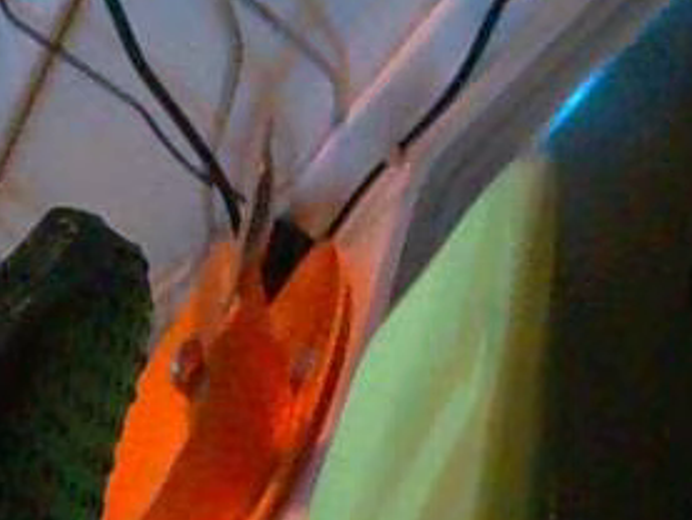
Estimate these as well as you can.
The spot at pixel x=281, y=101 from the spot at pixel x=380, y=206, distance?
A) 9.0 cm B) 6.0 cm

A

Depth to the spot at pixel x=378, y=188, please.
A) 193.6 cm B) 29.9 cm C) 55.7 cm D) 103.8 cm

C

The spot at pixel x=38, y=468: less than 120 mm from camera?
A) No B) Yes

B

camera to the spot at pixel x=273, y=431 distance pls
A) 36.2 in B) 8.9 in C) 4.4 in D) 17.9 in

D

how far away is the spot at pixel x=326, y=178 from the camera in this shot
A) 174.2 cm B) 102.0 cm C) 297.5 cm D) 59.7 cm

D

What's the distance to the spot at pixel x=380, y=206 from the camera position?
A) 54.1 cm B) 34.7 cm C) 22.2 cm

A

